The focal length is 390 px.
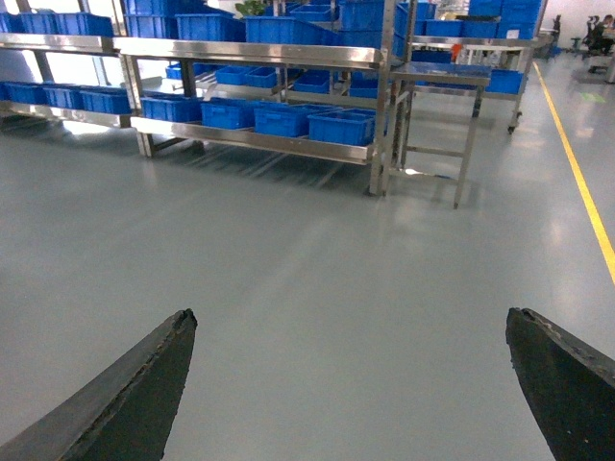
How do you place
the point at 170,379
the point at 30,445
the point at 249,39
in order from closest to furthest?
the point at 30,445, the point at 170,379, the point at 249,39

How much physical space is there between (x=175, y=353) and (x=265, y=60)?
2.44 metres

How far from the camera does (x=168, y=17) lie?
2.45 m

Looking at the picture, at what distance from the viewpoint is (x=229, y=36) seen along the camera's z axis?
2.38m

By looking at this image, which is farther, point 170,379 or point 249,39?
point 249,39

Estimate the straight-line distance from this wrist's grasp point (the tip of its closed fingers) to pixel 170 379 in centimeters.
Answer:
4.5

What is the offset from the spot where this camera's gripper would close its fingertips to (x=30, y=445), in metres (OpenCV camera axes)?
(-0.052, 0.009, -0.042)

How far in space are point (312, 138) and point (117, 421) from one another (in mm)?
2441

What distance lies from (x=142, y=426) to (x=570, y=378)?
0.09m

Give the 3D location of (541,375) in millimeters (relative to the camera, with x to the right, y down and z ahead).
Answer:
(51, 31, 87)

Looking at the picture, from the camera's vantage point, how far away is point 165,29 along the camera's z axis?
246.5 cm

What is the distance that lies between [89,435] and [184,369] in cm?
3.2

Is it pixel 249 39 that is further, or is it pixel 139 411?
pixel 249 39

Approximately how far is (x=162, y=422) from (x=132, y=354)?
0.02m

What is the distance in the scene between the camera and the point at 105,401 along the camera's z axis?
6.7 centimetres

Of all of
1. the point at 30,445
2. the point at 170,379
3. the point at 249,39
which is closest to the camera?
the point at 30,445

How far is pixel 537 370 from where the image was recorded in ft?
0.29

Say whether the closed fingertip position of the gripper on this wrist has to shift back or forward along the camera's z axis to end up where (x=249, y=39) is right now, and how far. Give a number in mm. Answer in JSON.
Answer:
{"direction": "forward", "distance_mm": 2213}

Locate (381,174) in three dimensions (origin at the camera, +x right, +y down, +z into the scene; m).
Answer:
(0.442, -0.430, 2.544)

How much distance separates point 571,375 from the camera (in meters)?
0.08

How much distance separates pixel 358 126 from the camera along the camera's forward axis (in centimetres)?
226.2

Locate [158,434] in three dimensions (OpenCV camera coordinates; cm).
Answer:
(-3.3, 4.2, 8.2)

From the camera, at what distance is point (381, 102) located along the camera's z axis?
2.23m

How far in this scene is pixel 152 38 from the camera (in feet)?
8.24
